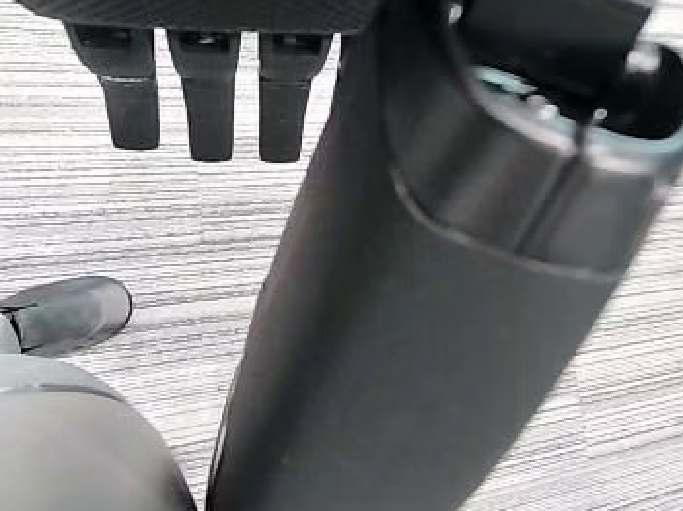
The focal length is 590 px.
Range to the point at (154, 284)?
about 23.3 inches
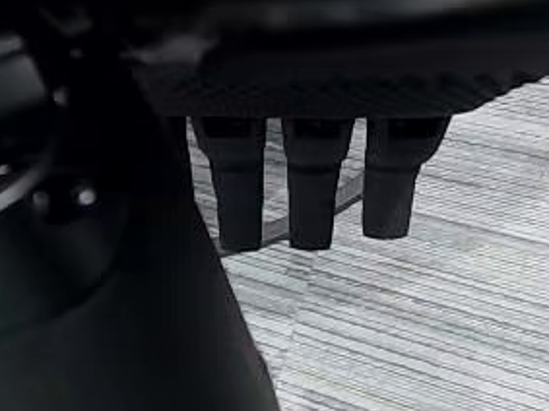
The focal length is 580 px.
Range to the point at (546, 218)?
about 23.8 inches
